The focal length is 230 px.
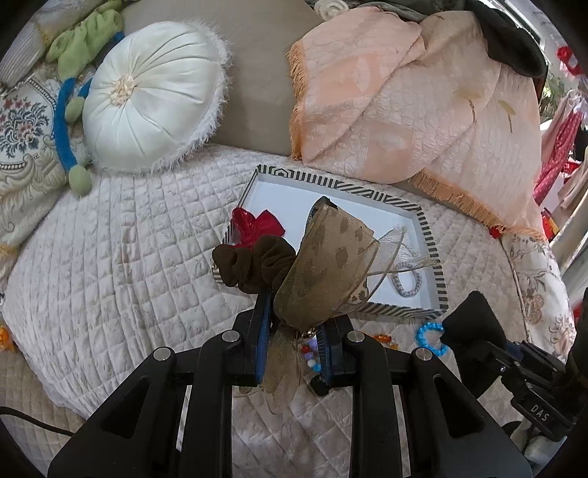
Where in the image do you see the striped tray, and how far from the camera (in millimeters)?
(425,228), 369 millimeters

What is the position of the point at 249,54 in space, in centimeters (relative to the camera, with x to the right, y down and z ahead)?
(-9.2, -40.8, 36.8)

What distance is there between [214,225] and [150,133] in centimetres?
22.7

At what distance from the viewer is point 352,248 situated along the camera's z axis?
0.253 feet

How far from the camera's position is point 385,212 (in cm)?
41.4

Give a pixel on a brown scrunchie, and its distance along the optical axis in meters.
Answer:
(253,263), 0.121 meters

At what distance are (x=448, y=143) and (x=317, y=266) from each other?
482mm

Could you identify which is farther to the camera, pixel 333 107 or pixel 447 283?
pixel 333 107

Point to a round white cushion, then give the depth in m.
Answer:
(150, 99), 0.305 m

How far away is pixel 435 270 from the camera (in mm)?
314

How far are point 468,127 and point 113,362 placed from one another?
731 millimetres

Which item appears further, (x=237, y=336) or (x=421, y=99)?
(x=421, y=99)

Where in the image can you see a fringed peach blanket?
(404, 103)

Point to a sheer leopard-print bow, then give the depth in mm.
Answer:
(330, 264), 79 mm

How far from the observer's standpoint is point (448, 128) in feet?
1.144

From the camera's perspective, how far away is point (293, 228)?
0.352m

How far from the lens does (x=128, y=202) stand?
0.335 meters

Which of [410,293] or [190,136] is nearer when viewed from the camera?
[410,293]

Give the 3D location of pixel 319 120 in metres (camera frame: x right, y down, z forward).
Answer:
(0.057, -0.241, 0.404)

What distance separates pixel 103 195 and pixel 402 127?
63.3 centimetres

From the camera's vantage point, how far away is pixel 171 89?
1.007ft

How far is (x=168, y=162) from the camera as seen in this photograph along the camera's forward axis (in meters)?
0.384

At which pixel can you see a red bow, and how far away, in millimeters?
[257,226], 315 millimeters
